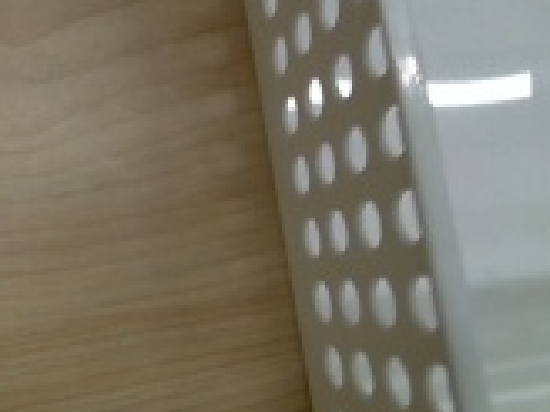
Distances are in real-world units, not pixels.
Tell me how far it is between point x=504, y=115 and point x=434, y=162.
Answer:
roughly 0.108 metres
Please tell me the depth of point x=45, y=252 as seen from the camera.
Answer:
roughly 0.173 metres
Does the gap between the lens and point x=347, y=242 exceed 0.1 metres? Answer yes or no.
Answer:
yes
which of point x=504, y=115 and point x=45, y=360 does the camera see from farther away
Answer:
point x=504, y=115
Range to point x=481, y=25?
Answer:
roughly 0.225 metres
